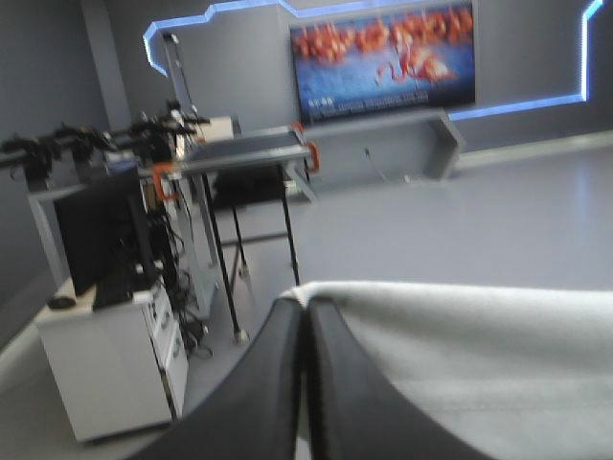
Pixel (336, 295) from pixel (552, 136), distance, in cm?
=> 503.7
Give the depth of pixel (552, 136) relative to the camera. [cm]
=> 453.3
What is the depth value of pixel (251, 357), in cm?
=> 8.7
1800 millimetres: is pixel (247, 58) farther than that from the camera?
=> Yes
